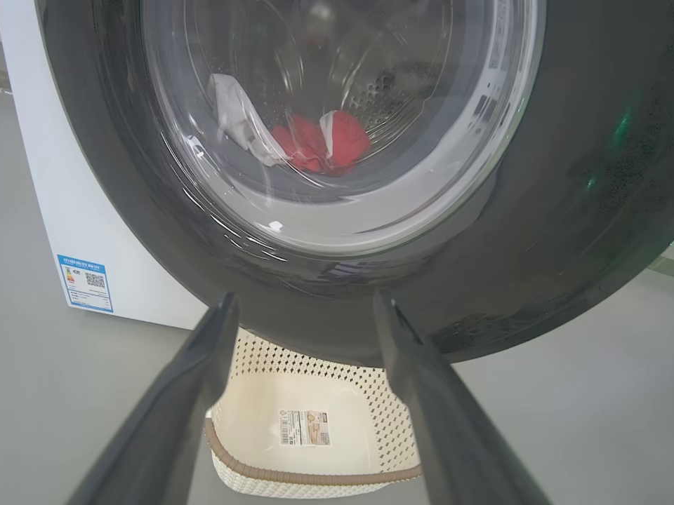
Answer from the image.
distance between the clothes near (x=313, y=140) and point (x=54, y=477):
520 millimeters
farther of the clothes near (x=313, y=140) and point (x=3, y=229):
point (x=3, y=229)
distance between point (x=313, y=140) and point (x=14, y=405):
530 millimeters
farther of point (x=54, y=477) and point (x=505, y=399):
point (x=505, y=399)
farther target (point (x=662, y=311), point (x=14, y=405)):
point (x=662, y=311)
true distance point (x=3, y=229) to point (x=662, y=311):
1805 millimeters
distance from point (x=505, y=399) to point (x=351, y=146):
576 millimeters
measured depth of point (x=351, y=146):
440 millimeters
